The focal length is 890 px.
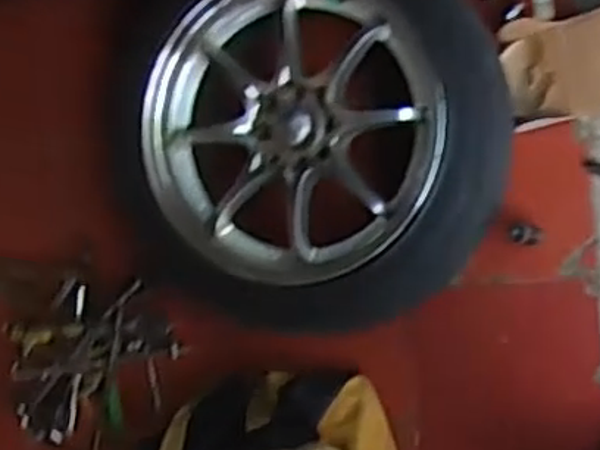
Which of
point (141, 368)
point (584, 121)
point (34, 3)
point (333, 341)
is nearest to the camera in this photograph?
point (584, 121)

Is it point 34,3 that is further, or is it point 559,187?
point 34,3

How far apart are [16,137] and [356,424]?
3.412 ft

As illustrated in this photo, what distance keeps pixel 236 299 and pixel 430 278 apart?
1.199ft

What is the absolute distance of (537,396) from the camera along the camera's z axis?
133.9cm

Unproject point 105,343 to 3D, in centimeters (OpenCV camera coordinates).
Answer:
(-33.7, 20.9, 161.0)

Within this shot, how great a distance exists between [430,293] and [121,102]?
2.407ft

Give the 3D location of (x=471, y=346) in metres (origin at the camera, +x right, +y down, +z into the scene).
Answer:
(0.268, 0.190, 1.364)

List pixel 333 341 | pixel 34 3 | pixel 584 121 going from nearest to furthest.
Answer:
pixel 584 121, pixel 333 341, pixel 34 3

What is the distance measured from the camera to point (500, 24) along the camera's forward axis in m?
1.343

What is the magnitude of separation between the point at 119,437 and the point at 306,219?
2.012 feet

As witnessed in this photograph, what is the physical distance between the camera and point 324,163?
1.290 metres

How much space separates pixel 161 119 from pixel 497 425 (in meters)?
0.695

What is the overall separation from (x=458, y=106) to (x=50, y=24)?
1.031 metres

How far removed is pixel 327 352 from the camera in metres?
1.481

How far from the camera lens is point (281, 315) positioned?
1.496 m

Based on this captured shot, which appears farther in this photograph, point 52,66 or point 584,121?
point 52,66

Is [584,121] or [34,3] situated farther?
[34,3]

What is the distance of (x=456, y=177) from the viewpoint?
4.039 feet

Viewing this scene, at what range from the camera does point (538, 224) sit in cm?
132.0

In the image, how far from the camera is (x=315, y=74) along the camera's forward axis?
1.319m

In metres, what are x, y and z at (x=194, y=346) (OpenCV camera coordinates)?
(-0.180, 0.212, 1.579)

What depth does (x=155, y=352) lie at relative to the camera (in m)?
1.613
